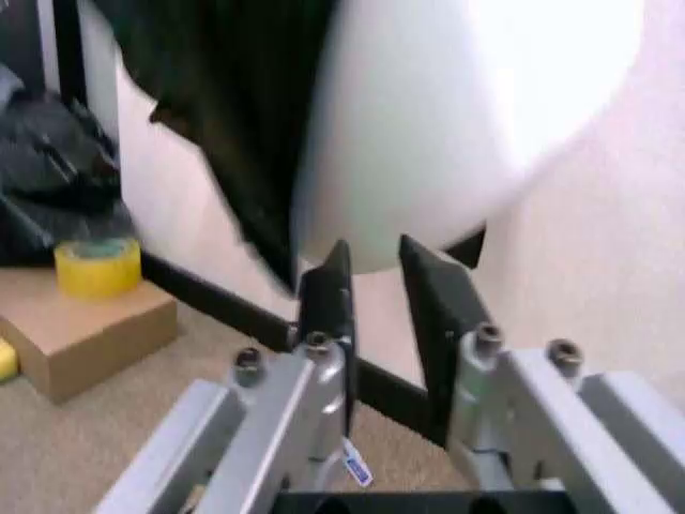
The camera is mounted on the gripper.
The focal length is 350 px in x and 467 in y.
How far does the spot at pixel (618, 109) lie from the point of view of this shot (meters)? roughly 0.33 m
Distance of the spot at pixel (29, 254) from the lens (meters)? roughly 0.60 m
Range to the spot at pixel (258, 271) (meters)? roughly 0.60 m
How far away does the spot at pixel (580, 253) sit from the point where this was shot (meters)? roughly 0.37 m
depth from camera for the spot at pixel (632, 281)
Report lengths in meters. roughly 0.35 m
